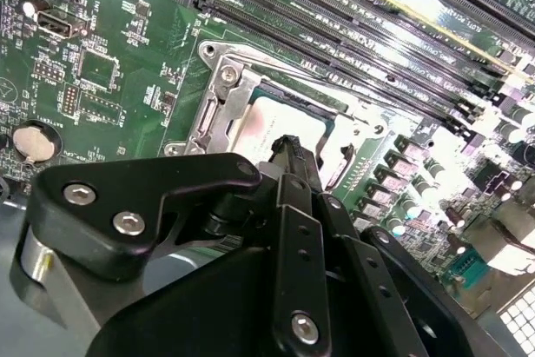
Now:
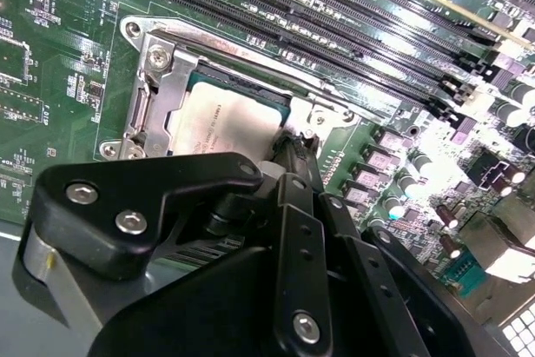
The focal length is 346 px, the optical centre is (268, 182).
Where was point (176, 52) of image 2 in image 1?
[244, 71]
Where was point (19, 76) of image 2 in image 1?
[105, 85]
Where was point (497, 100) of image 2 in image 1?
[501, 120]
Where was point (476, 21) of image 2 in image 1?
[487, 57]
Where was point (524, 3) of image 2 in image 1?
[525, 45]
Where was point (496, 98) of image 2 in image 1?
[500, 119]
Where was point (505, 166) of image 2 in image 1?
[506, 175]
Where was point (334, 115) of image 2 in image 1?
[367, 128]
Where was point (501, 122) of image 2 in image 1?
[503, 139]
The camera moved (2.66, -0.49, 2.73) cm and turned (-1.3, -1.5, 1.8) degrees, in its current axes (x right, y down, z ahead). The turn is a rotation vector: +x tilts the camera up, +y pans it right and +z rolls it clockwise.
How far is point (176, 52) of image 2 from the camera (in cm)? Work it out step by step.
Same point in image 1: (244, 71)
Lens distortion: small
With the camera's turn undone = (244, 71) rotated by (1.3, 1.5, -1.8) degrees = (249, 63)
Parallax in x = 249 - 176 = 73 px
Pixels from centre = 249 - 268 = -19 px
Depth = (focal length × move right - pixels from centre × move ahead) / parallax = (346 × 2.66 - (-19) × 2.73) / 73 = (920.36 - (-51.87)) / 73 = 972.23 / 73 = 13.3 cm
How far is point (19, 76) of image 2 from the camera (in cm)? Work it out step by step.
Same point in image 1: (105, 85)
Lens distortion: small
With the camera's turn undone = (105, 85) rotated by (1.3, 1.5, -1.8) degrees = (112, 83)
Parallax in x = 112 - 19 = 93 px
Pixels from centre = 112 - 268 = -156 px
Depth = (focal length × move right - pixels from centre × move ahead) / parallax = (346 × 2.66 - (-156) × 2.73) / 93 = (920.36 - (-425.88)) / 93 = 1346.24 / 93 = 14.5 cm
